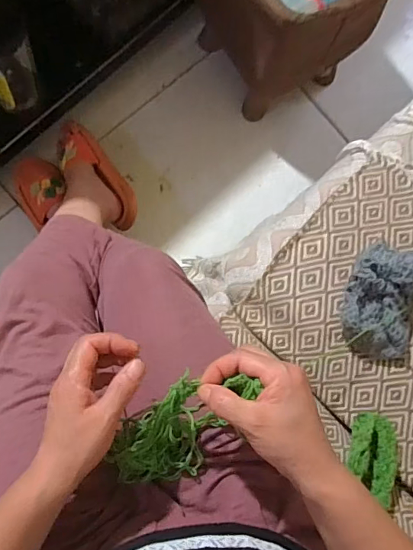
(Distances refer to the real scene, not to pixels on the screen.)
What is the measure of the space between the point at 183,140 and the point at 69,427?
75.6 centimetres

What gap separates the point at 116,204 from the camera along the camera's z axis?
82.2 cm

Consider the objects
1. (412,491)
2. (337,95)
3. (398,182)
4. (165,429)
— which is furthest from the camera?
(337,95)

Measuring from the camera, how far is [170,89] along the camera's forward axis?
0.994 m

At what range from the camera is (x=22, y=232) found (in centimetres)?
91.7

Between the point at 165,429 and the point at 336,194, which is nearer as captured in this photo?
the point at 165,429

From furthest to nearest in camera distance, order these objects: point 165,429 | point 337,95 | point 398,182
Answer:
point 337,95
point 398,182
point 165,429

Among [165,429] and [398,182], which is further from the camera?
[398,182]

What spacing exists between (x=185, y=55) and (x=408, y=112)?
53.2 centimetres

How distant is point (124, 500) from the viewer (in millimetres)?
379

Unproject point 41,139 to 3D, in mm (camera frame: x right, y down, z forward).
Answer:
(-307, -232, 881)

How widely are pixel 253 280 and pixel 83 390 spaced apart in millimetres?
282

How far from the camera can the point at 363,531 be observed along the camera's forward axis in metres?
0.293

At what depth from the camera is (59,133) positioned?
879 millimetres

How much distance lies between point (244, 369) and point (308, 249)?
0.245 m

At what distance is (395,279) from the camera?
0.493 m

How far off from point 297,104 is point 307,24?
9.97 inches

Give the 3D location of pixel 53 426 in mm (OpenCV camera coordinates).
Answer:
(-114, 112, 309)

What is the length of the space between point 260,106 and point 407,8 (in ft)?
1.295

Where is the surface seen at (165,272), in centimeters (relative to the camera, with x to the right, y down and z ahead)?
(-4.7, 0.4, 49.7)

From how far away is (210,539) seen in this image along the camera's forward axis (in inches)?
12.73

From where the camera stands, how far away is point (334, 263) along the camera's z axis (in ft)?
1.772
